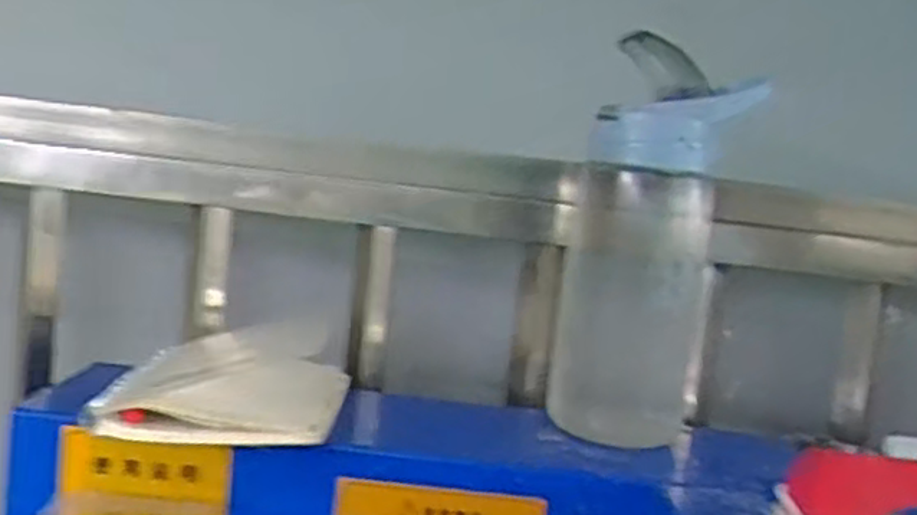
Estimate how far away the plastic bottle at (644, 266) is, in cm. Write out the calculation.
Opposite edges: (686, 55), (586, 441)
Actual size ≈ 22.6 cm
Apparent size = √((686 − 586)² + (441 − 55)²) = 399 px
Focal length ≈ 950 px
Depth = focal length × actual size / apparent size = 950 × 22.6 / 399 = 53.8 cm
